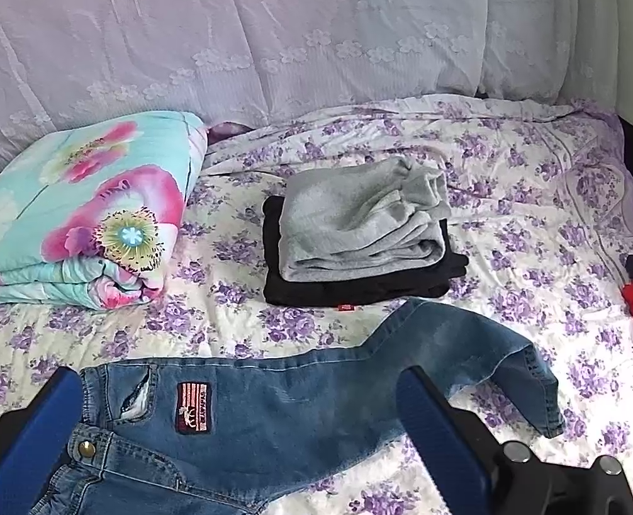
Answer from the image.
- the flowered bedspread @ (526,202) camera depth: 685 mm
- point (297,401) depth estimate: 399 mm
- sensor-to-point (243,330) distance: 475 mm
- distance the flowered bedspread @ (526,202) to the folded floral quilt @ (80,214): 785 mm
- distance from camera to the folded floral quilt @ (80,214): 466 mm
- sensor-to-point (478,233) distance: 633 mm
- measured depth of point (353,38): 648 mm
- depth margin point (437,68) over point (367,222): 199 mm
